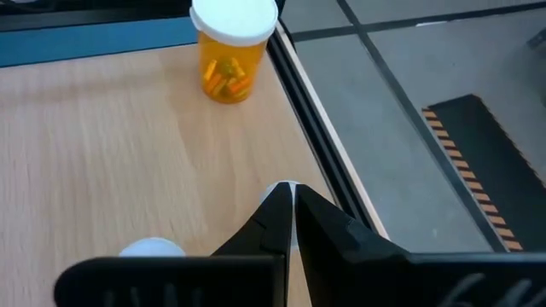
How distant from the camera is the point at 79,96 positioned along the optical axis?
0.17 metres

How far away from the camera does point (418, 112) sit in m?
1.53

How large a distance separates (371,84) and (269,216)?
1.62m

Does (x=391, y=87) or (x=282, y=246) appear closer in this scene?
(x=282, y=246)

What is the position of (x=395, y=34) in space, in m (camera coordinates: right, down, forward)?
(0.791, -0.757, 1.764)

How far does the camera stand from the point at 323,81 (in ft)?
4.85

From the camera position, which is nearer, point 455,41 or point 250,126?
point 250,126

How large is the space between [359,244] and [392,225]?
1.30 meters

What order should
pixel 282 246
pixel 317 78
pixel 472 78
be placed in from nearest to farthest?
pixel 282 246
pixel 317 78
pixel 472 78

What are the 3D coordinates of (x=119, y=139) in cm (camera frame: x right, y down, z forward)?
(-9.3, -0.8, 16.9)

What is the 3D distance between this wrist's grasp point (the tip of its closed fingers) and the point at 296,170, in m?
0.08

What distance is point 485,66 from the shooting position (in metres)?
1.81

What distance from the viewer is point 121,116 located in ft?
0.58

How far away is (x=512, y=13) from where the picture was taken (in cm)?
213.3

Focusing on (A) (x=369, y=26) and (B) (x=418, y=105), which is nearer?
(B) (x=418, y=105)

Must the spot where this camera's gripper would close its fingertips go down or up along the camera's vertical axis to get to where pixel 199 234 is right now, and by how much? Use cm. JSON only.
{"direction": "down", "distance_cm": 2.7}

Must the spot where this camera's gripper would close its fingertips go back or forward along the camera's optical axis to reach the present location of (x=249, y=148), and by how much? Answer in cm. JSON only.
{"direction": "forward", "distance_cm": 7.5}

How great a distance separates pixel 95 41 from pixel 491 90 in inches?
85.28

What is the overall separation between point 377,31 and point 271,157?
1.86 meters

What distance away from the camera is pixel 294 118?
20.2 centimetres

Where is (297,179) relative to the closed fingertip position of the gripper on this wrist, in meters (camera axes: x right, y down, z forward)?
(0.006, -0.001, 0.073)

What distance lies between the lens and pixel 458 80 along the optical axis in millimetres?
1700

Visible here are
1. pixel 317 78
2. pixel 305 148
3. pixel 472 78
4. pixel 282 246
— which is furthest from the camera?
pixel 472 78

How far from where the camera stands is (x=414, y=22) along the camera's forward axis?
1.86 m

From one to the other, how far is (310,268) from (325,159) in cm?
12.3

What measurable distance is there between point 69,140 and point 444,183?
1.56 m

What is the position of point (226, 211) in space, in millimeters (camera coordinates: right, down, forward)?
(-27, 35, 165)
